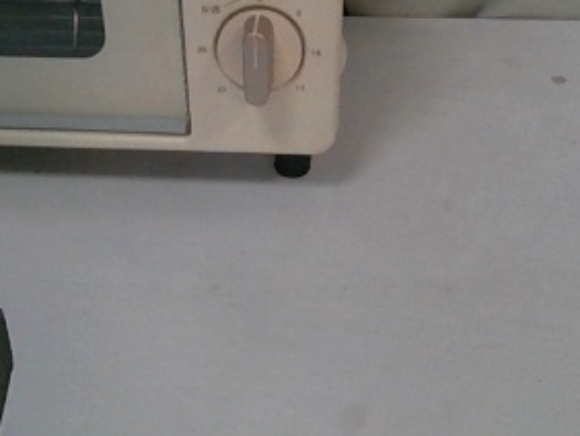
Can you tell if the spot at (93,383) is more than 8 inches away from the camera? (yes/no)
Yes
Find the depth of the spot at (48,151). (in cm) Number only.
41.2
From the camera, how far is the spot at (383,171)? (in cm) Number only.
40.4
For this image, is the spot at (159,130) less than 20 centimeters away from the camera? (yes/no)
No
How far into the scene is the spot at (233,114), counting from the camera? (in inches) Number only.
13.7
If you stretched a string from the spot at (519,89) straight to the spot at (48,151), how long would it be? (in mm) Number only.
266
